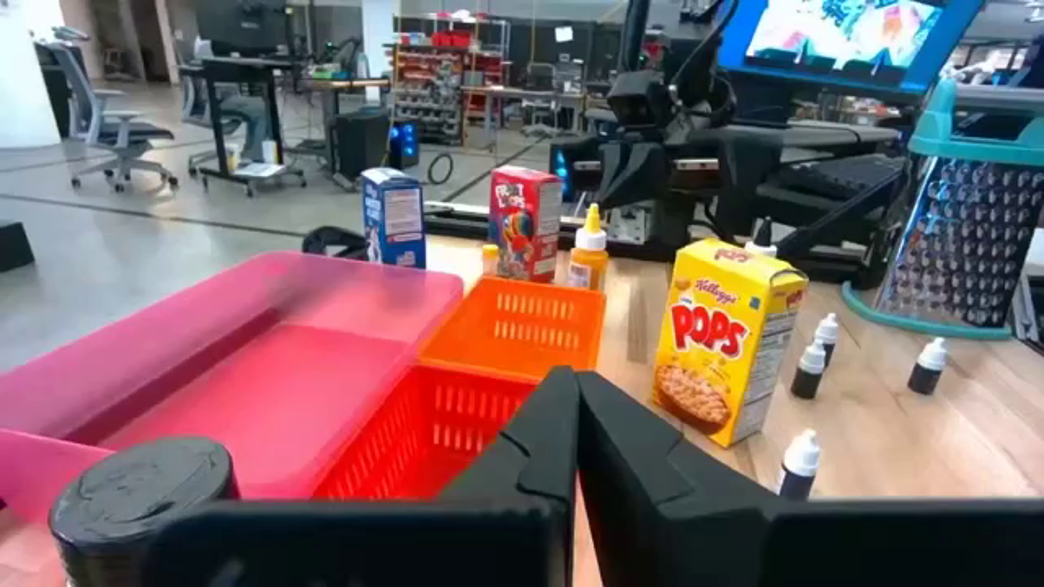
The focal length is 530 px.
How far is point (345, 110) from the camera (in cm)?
489.6
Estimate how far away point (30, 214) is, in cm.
331.2
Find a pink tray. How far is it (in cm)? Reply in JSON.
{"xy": [258, 361], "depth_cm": 41.8}
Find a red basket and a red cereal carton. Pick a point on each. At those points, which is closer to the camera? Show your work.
Red basket: pixel (447, 408), depth: about 32.6 cm
Red cereal carton: pixel (524, 188), depth: about 54.4 cm
Compare the depths: 32.6 < 54.4
Closer to the camera: red basket
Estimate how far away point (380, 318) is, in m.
0.453
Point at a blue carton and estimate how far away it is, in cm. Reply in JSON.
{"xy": [393, 194], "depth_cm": 49.1}
